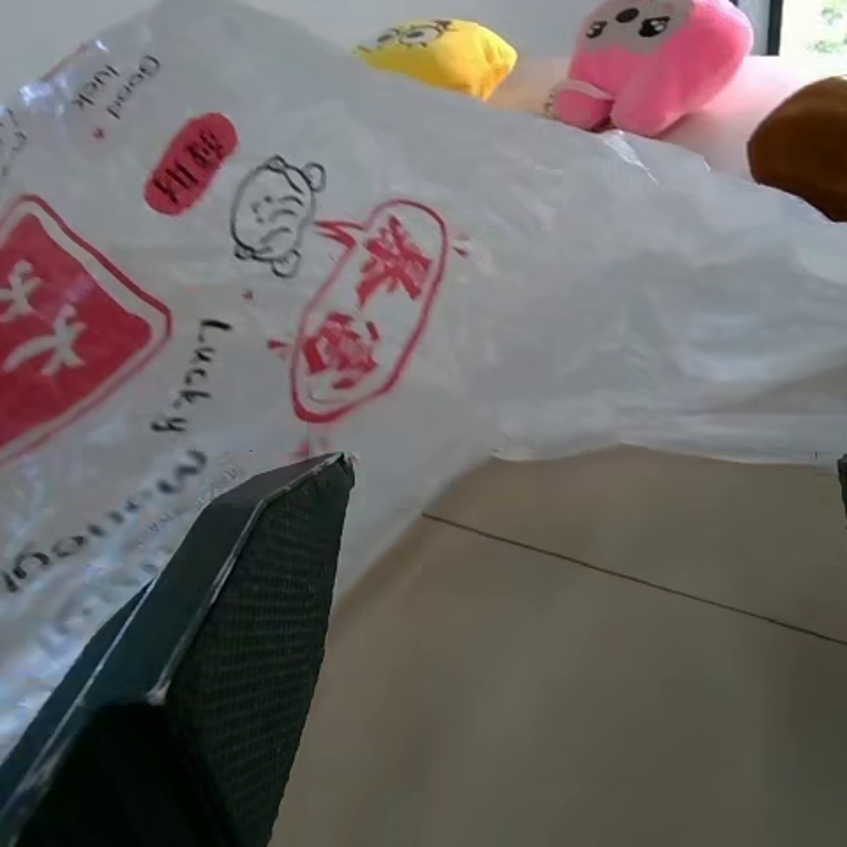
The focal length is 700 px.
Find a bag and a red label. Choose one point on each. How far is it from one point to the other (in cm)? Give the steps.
Bag: pixel (262, 251), depth ~ 17.1 cm
Red label: pixel (203, 142), depth ~ 17.3 cm
Difference in the image plane ~ 3.2 cm
Depth difference = 17.3 - 17.1 = 0.2 cm
Total distance = sqrt(difference in the image plane**2 + depth difference**2) = sqrt(3.2**2 + 0.2**2) = 3.2 cm
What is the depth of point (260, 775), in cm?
6.6
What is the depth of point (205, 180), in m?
0.172
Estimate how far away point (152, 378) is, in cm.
16.2
